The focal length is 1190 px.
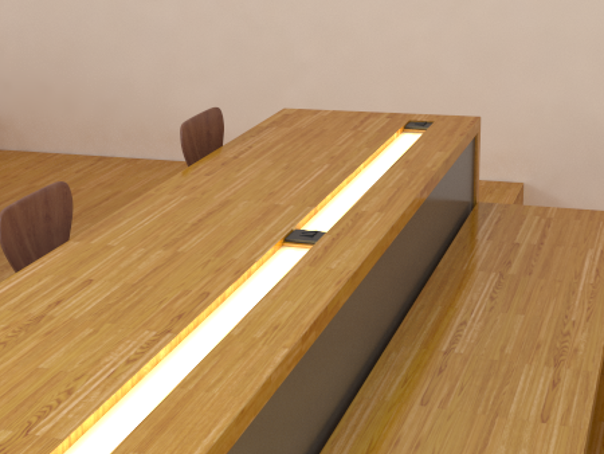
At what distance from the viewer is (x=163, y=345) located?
2.36 metres

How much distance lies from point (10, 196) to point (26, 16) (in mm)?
1270

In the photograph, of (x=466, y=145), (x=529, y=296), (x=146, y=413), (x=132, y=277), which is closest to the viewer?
(x=146, y=413)

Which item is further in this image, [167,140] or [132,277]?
[167,140]

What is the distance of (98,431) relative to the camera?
80.5 inches

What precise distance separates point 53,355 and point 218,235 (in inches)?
33.1

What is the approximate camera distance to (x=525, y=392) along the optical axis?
2.92 m

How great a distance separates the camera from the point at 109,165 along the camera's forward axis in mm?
6364

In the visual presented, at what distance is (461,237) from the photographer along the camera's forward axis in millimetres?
4114

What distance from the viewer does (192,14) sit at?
6.21 m

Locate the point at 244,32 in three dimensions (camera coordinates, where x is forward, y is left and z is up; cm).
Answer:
(616, 30, 101)

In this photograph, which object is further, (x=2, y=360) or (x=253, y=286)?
(x=253, y=286)

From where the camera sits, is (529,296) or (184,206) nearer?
(184,206)

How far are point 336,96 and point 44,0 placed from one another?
1724mm

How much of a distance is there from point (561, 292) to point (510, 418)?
886 millimetres

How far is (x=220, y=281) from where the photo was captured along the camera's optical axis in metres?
2.73

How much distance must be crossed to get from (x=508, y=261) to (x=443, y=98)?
222cm

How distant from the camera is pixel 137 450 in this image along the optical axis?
1.94m

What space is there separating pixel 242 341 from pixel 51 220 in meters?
1.03

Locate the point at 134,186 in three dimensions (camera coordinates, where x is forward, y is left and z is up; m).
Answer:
(5.95, 0.84, 0.20)

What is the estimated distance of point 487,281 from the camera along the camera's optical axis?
12.1 feet

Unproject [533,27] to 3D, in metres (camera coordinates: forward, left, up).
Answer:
(5.74, -1.08, 0.94)

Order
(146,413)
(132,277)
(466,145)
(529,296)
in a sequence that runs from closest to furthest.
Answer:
1. (146,413)
2. (132,277)
3. (529,296)
4. (466,145)
